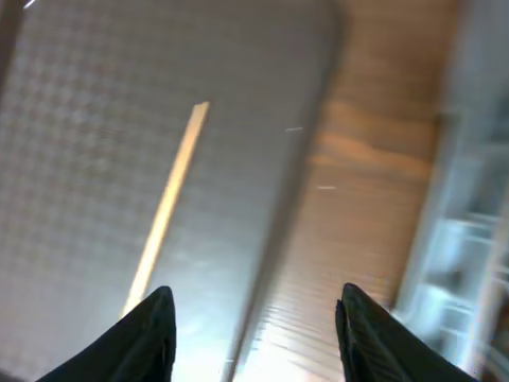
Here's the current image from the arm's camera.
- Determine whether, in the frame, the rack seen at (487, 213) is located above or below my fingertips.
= above
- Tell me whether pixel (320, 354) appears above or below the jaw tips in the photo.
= below
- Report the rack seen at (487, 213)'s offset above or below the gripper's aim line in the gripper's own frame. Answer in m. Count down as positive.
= 0.043
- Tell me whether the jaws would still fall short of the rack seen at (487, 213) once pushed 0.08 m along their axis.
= yes
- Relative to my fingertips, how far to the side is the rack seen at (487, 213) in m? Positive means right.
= 0.164
